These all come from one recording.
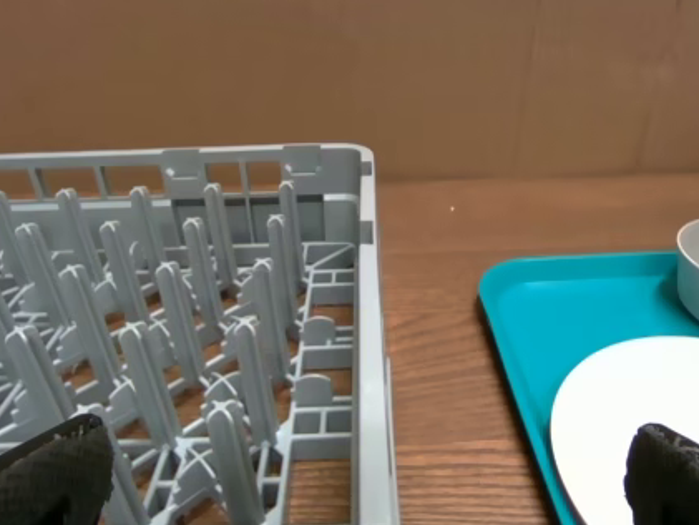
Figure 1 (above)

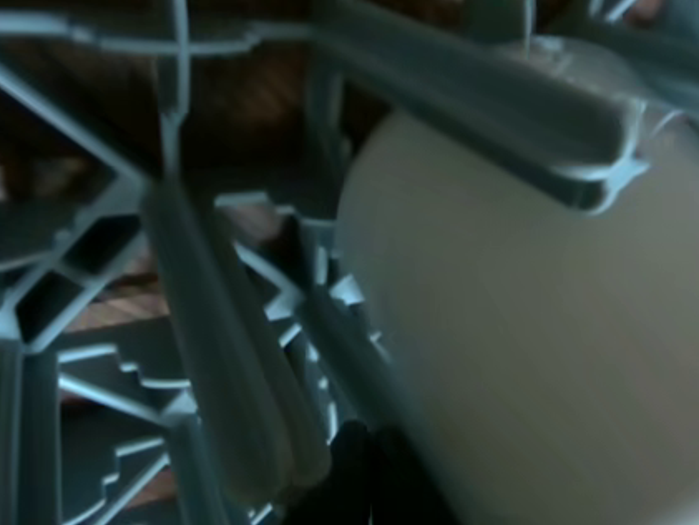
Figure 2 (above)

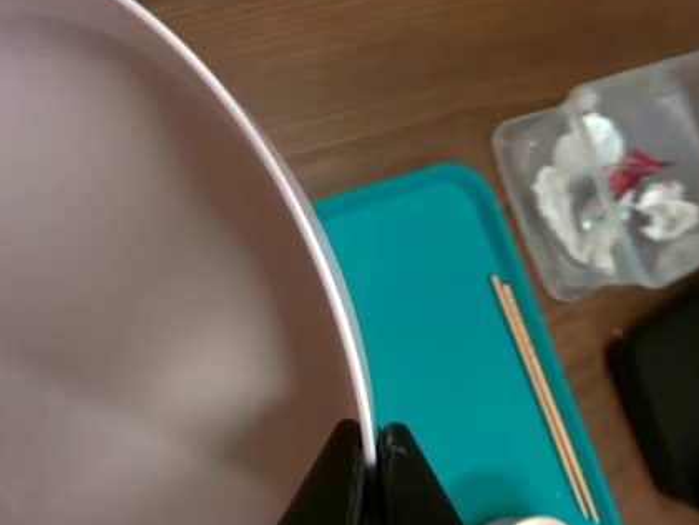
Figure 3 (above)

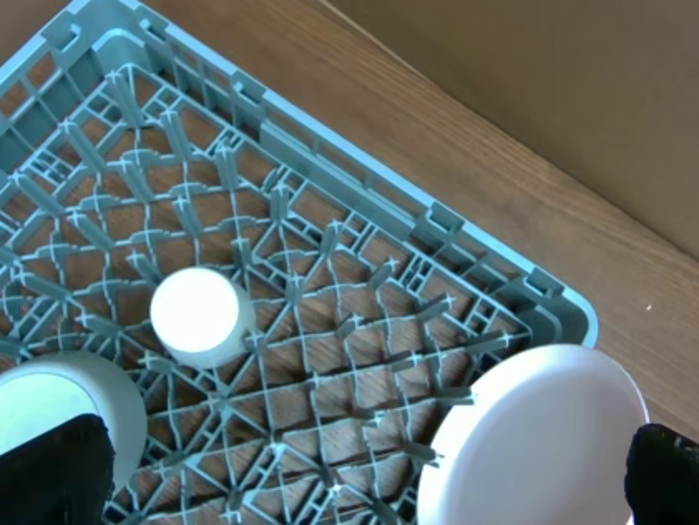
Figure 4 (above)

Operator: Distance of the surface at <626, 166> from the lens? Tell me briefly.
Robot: Close to 50.3 centimetres.
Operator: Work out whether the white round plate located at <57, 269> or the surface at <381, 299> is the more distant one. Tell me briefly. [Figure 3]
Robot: the surface at <381, 299>
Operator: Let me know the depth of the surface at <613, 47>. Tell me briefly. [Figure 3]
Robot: I'd estimate 63.3 centimetres.
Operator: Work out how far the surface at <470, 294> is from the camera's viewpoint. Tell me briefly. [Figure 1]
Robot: Estimated at 42.0 centimetres.
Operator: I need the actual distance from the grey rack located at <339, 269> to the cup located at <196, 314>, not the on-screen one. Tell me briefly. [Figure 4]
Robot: Just about 16.2 centimetres.
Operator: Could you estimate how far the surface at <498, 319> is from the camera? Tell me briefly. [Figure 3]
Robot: The surface at <498, 319> sits about 49.8 centimetres away.
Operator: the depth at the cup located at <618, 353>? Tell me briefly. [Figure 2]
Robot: The camera is 7.9 centimetres from the cup located at <618, 353>.
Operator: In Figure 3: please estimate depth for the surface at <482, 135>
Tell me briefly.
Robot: I'd say 53.2 centimetres.
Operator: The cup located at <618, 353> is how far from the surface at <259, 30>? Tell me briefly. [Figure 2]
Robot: Around 9.0 centimetres.
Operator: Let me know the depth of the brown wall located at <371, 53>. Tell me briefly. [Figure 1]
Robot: Depth: 54.7 centimetres.
